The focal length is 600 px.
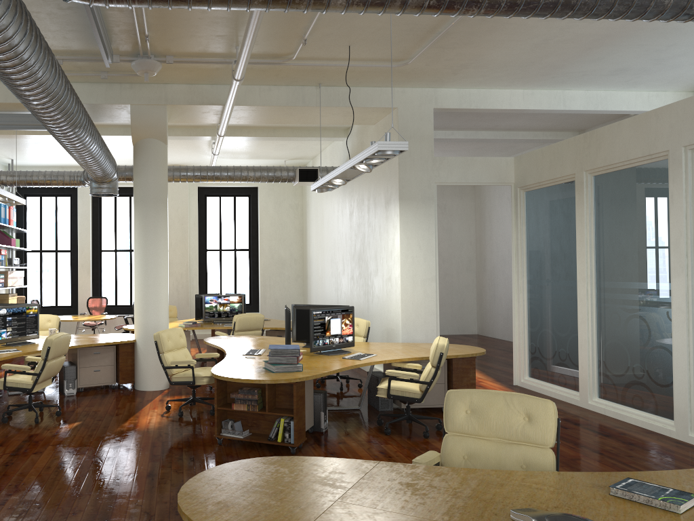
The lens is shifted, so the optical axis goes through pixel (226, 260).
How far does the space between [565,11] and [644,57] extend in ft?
16.8

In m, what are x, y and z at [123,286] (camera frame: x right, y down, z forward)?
(-3.81, 0.96, 22.01)

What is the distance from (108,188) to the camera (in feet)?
34.7

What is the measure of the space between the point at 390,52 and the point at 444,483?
598 centimetres

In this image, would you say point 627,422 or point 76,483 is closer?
point 76,483

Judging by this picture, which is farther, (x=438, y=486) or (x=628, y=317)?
(x=628, y=317)

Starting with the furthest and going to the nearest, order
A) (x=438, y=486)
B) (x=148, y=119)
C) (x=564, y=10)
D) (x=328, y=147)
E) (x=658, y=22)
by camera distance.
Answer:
1. (x=328, y=147)
2. (x=148, y=119)
3. (x=658, y=22)
4. (x=564, y=10)
5. (x=438, y=486)

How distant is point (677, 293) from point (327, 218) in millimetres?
7617

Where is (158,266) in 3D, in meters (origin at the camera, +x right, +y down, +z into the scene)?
(-1.01, 0.10, 8.89)

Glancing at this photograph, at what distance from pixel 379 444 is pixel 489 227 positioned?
1104 centimetres

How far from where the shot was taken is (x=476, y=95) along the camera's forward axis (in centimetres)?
899

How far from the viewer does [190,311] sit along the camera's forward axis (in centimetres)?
1549

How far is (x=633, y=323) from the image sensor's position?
678cm

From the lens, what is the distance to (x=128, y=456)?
5.67m

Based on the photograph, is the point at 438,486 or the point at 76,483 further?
the point at 76,483

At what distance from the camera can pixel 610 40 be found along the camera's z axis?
23.4 ft

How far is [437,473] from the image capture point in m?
2.96

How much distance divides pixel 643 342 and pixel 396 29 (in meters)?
4.41

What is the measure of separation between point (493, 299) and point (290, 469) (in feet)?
45.2

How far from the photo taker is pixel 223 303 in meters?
11.6

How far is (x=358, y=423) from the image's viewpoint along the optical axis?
22.4 ft

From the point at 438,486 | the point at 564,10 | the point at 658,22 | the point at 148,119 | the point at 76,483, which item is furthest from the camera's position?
the point at 148,119

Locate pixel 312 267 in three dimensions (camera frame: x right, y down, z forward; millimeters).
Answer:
(2094, 174, 14662)
